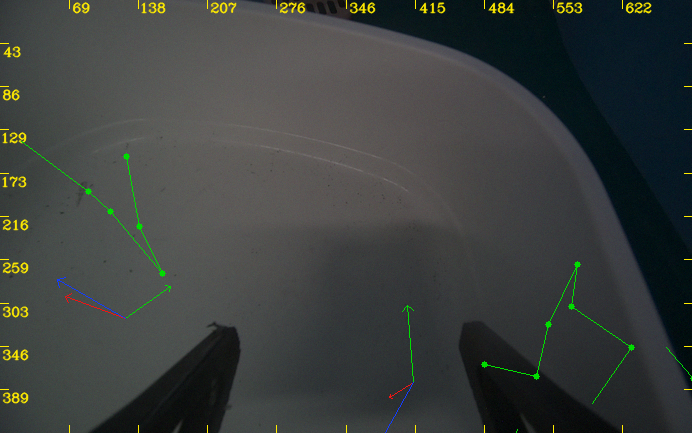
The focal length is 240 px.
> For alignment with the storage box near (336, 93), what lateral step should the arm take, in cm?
0.6 centimeters to the left.
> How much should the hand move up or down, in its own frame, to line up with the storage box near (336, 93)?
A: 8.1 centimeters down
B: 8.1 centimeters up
B
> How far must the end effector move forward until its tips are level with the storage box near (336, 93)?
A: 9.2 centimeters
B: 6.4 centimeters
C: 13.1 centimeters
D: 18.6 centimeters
A
